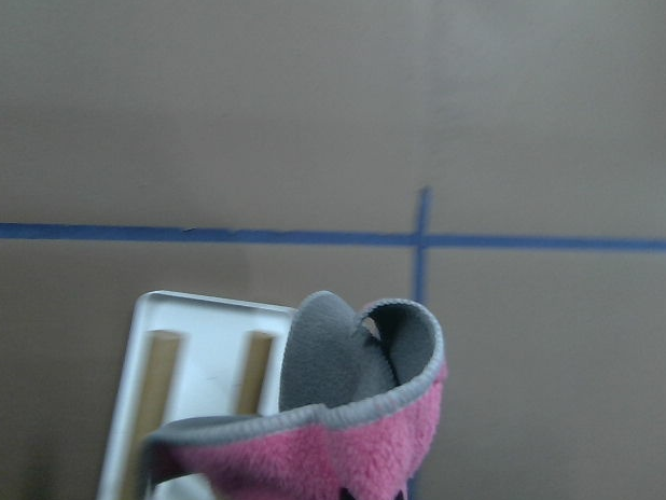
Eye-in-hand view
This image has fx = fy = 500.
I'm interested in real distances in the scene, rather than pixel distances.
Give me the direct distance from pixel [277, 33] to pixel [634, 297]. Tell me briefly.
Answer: Between pixel [277, 33] and pixel [634, 297], the distance is 33.8 cm.
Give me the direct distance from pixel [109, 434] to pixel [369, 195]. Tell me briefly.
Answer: The Euclidean distance from pixel [109, 434] to pixel [369, 195] measures 23.8 cm.
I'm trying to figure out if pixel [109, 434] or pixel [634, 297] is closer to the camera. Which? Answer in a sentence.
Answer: Of pixel [109, 434] and pixel [634, 297], the one in front from the camera's view is pixel [109, 434].
